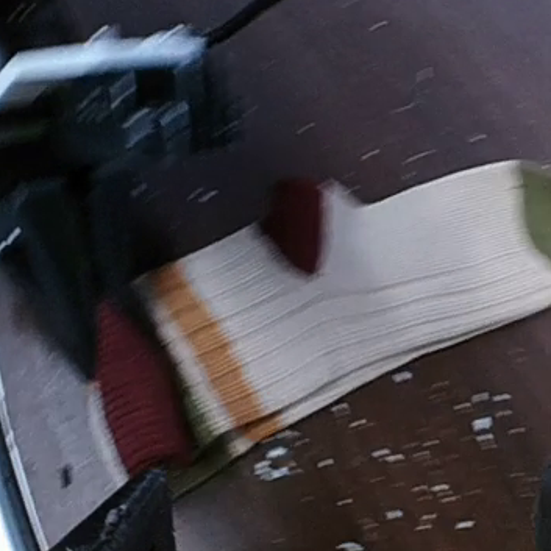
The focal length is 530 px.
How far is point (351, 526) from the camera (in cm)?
17.9
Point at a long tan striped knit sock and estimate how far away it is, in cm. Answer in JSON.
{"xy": [426, 267], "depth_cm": 24.7}
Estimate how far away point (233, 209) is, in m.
0.257
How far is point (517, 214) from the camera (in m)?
0.266
